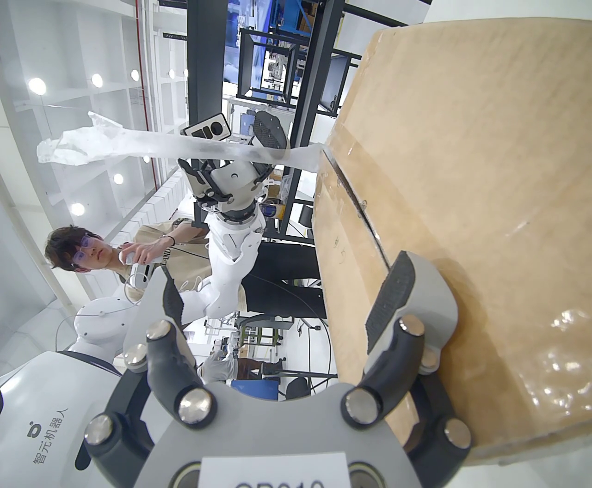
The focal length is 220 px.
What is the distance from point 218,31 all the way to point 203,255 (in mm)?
788

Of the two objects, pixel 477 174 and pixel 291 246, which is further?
pixel 291 246

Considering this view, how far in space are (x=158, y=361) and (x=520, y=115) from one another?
14.0cm

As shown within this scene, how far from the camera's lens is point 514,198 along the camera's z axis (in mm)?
67

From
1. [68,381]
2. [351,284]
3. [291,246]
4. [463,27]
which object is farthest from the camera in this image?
[291,246]

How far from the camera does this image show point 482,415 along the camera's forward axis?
64mm

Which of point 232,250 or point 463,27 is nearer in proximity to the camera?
point 463,27

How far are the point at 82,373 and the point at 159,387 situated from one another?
1.621 feet

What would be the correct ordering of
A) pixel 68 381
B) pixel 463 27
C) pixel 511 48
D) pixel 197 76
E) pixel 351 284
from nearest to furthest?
1. pixel 511 48
2. pixel 463 27
3. pixel 351 284
4. pixel 68 381
5. pixel 197 76

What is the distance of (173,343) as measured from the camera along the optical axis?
0.071 metres

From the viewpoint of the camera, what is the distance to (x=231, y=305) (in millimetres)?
574

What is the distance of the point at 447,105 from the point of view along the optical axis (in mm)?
100

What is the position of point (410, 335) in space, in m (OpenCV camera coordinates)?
(0.037, 0.028, 0.067)

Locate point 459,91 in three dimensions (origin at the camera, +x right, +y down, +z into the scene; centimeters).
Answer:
(7.7, -6.9, 9.3)

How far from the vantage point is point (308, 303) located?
3.128 feet

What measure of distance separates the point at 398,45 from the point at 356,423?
22.1cm

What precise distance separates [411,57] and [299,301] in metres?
0.890

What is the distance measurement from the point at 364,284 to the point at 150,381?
0.425 feet

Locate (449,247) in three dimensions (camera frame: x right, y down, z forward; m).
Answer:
(0.066, 0.002, 0.089)

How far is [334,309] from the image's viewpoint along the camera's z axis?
0.204 m

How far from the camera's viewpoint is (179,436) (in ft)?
0.166

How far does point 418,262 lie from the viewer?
8.6 centimetres

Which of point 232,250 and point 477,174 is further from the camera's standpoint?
point 232,250
